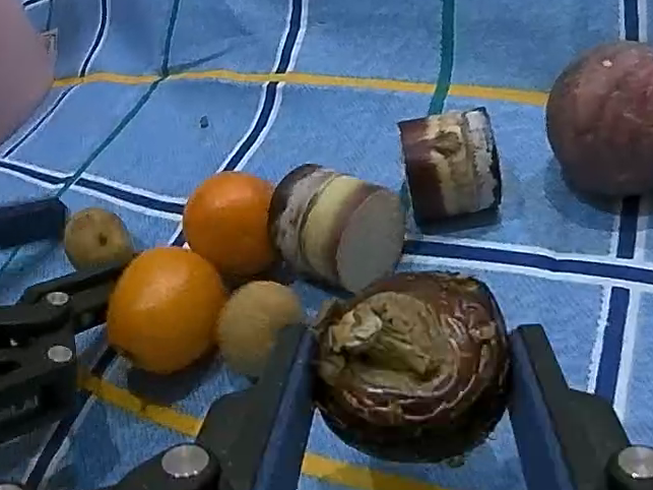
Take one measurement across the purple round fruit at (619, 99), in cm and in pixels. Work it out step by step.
Real size ≈ 4.9 cm
Edges: (611, 43), (635, 198)
Size in the image = sqrt((635 - 611)^2 + (198 - 43)^2) = 157 px
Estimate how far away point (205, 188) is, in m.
0.20
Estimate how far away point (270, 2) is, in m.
0.30
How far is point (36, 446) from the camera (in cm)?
16.3
